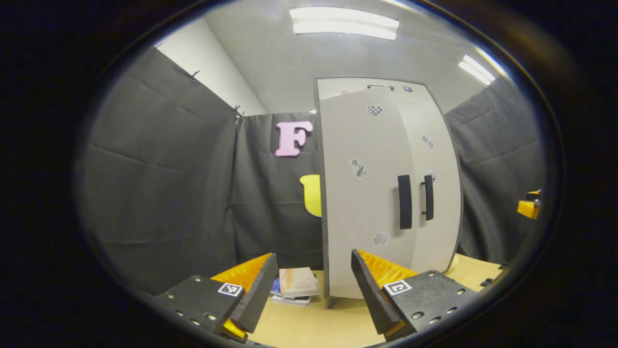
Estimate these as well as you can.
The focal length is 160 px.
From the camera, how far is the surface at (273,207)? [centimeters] About 102.5 centimeters.
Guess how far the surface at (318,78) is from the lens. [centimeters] 63.7 centimeters or so.
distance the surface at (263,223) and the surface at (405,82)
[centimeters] Best guess: 129.6 centimeters.
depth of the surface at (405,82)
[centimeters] Roughly 52.1 centimeters from the viewpoint.
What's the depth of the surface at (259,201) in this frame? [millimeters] Its depth is about 1021 millimeters.
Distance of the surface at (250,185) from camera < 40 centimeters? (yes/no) No
